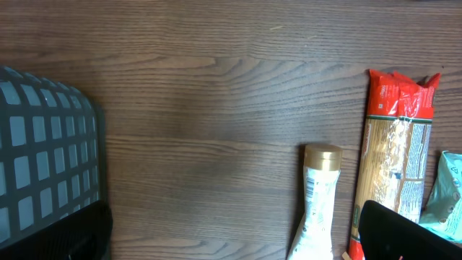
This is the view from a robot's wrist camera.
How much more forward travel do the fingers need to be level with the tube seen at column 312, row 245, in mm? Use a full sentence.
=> Counting only the direction the gripper points, the tube seen at column 312, row 245 is ahead of the jaw tips by 149 mm.
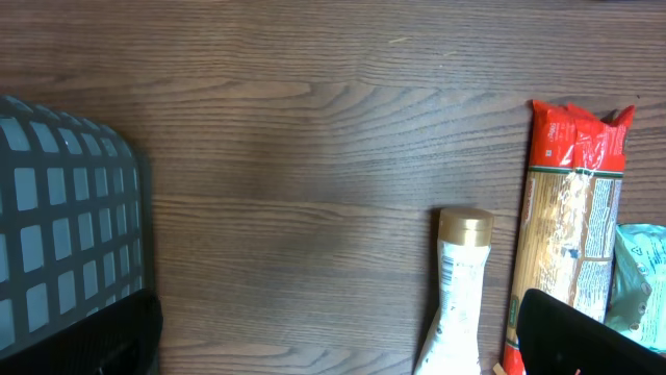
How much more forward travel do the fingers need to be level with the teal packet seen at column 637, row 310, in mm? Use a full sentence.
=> Counting only the direction the gripper points, the teal packet seen at column 637, row 310 is ahead of the jaw tips by 168 mm.
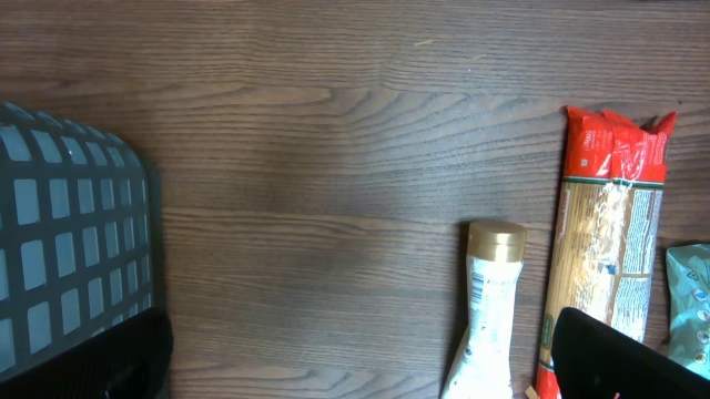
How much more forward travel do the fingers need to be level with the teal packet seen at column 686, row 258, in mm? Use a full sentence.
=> Counting only the direction the gripper points, the teal packet seen at column 686, row 258 is ahead of the jaw tips by 208 mm.
